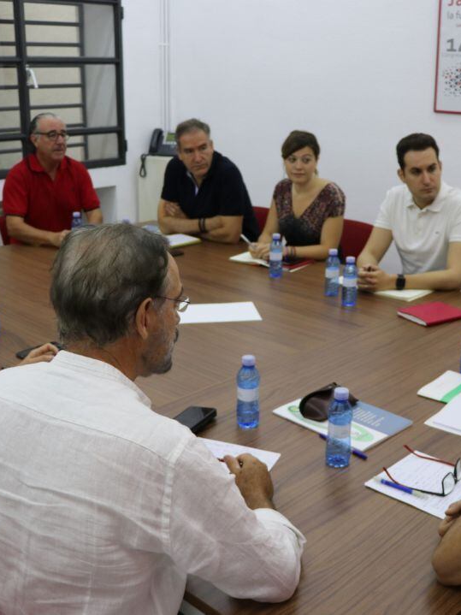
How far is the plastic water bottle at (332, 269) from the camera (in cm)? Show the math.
Edges: (334, 248), (330, 297)
Real span across the line of sight ≈ 22.3 cm
Span in pixels = √((334 − 330)² + (297 − 248)²) = 49 px
Focal length ≈ 700 px
Depth = focal length × real span ÷ span in pixels = 700 × 22.3 ÷ 49 = 318.6 cm
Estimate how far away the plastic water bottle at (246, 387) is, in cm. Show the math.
Edges: (248, 354), (247, 430)
Real span across the line of sight ≈ 21.2 cm
Span in pixels = √((248 − 247)² + (430 − 354)²) = 76 px
Depth = focal length × real span ÷ span in pixels = 700 × 21.2 ÷ 76 = 195.3 cm
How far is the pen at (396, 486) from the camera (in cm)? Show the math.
Edges: (380, 479), (413, 492)
Real span across the line of sight ≈ 8.5 cm
Span in pixels = √((413 − 380)² + (492 − 479)²) = 35 px
Depth = focal length × real span ÷ span in pixels = 700 × 8.5 ÷ 35 = 170.0 cm
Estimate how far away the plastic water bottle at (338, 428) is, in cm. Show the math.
Edges: (341, 386), (337, 468)
Real span across the line of sight ≈ 20.7 cm
Span in pixels = √((341 − 337)² + (468 − 386)²) = 82 px
Depth = focal length × real span ÷ span in pixels = 700 × 20.7 ÷ 82 = 176.7 cm
